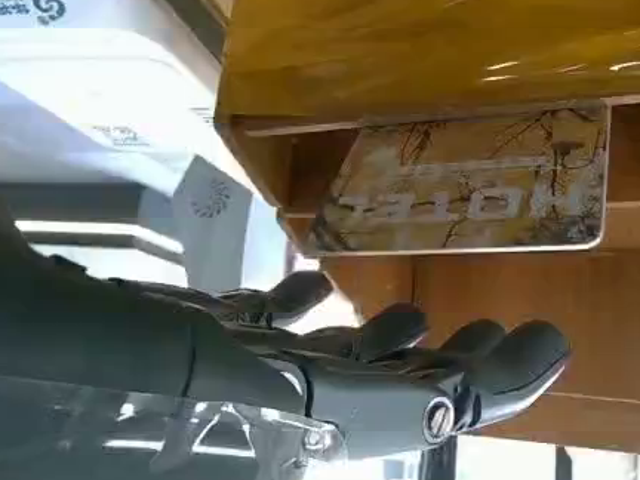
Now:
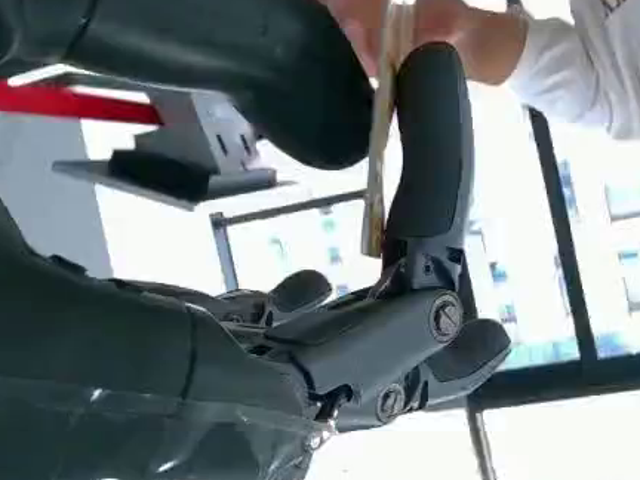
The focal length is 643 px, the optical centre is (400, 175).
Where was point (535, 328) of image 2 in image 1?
out of view
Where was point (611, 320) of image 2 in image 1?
out of view
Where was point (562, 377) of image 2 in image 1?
out of view
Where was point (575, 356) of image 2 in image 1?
out of view
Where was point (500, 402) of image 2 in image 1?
out of view
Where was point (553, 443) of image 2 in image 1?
out of view
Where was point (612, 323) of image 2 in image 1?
out of view
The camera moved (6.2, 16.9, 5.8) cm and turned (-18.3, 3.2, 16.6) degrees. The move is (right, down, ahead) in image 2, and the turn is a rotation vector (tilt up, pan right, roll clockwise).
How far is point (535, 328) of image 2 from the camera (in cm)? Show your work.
Match in image 1: out of view, so can't triangulate
Depth by eye ≈ 338.6 cm
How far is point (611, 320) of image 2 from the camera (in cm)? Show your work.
Match in image 1: out of view, so can't triangulate
Depth by eye ≈ 325.4 cm
